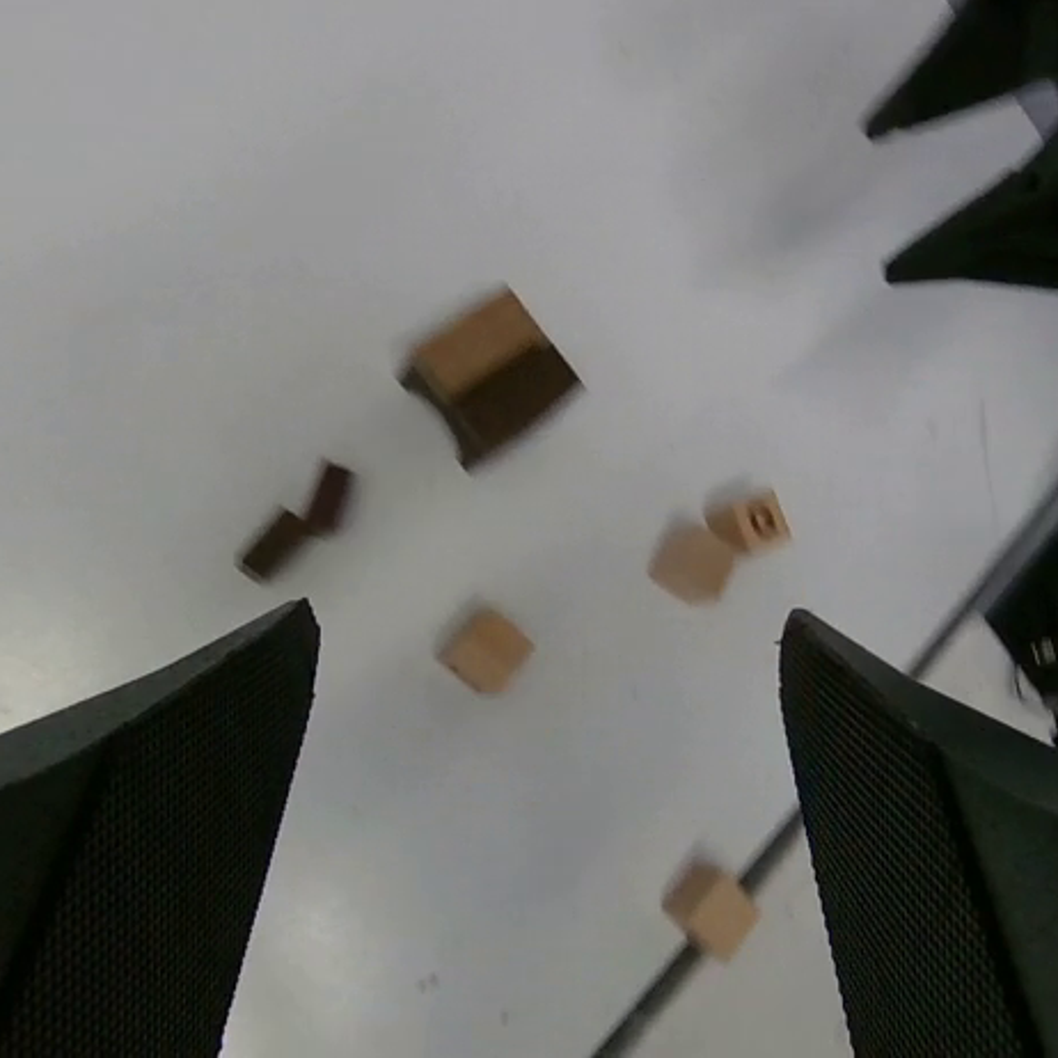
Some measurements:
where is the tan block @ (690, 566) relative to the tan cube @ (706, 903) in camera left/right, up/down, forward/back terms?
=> left: 0.4 cm, up: 15.8 cm, forward: 3.1 cm
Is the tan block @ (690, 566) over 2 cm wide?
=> yes
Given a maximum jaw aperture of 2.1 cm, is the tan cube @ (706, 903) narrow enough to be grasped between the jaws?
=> no
